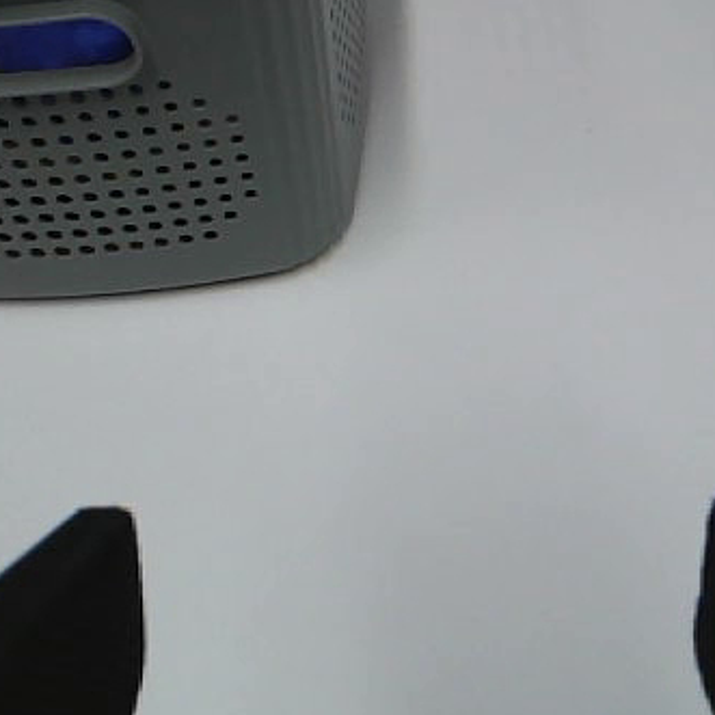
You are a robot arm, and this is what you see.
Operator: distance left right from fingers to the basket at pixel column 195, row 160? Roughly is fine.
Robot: Left 8 centimetres
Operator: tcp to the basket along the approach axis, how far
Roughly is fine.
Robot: 31 centimetres
